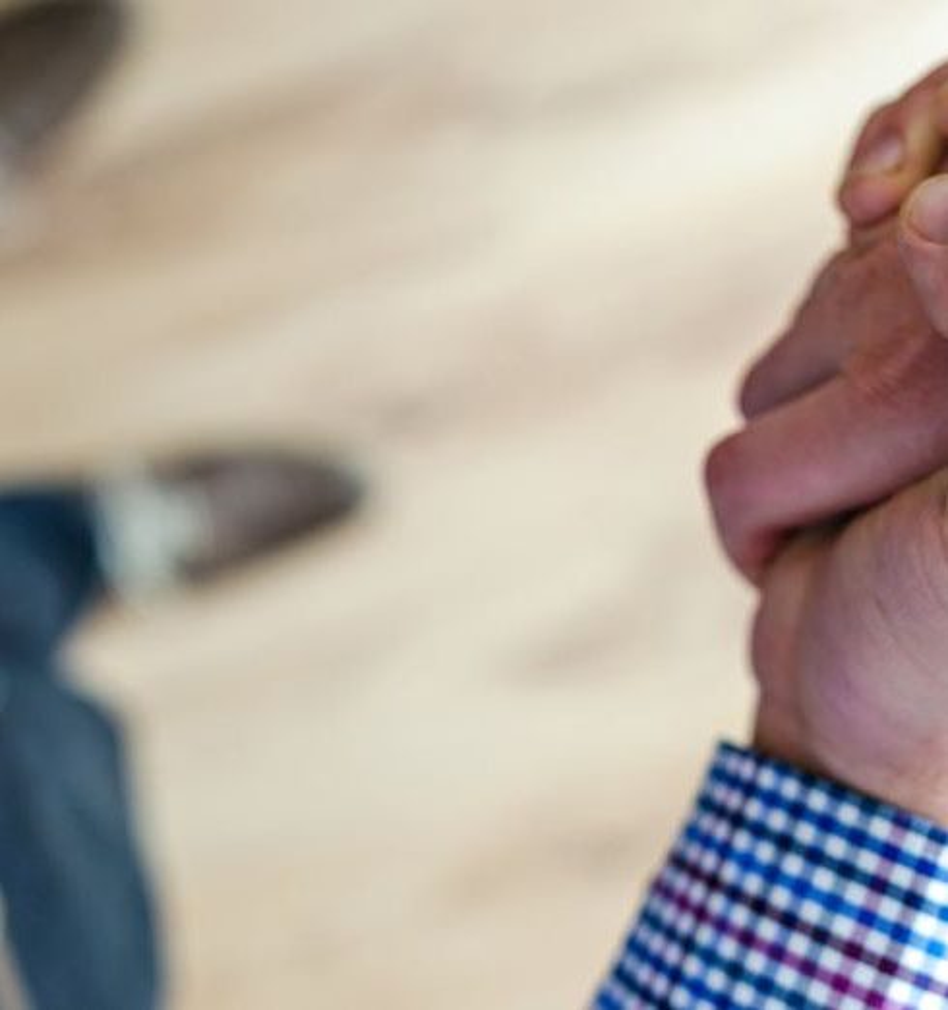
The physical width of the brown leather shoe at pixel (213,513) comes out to 0.09 metres.
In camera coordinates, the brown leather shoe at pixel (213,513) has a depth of 2.29 metres.
